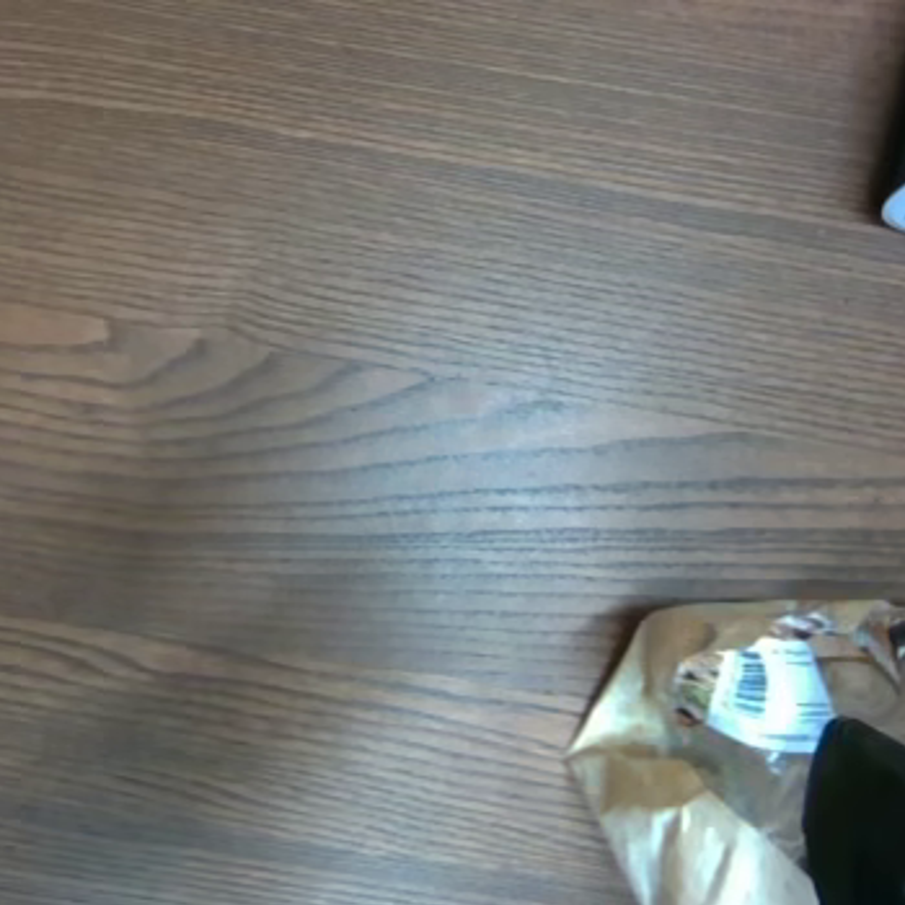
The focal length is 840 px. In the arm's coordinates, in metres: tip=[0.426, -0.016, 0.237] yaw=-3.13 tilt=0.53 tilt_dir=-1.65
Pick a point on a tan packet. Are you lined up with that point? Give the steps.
Tan packet: pixel (740, 673)
Where the gripper would land: (318, 597)
Offset right in the picture ≈ 0.153 m
Offset up in the picture ≈ -0.023 m
Picture right, in the arm's axes = (cos(yaw), sin(yaw)) = (cos(-3.13), sin(-3.13)) = (-1.000, -0.012)
Picture up, in the arm's axes = (-sin(yaw), cos(yaw)) = (0.012, -1.000)
Move = offset right · picture right + offset up · picture up = 0.153 · (-1.000, -0.012) + (-0.023) · (0.012, -1.000) = (-0.153, 0.021) m
New position = tip + move = (0.426, -0.016) + (-0.153, 0.021) = (0.273, 0.005) m
Distance to move = √((-0.153)² + 0.021²) = 0.154 m
Lined up (within 0.02 m)? 0.154 ≥ 0.02, so no
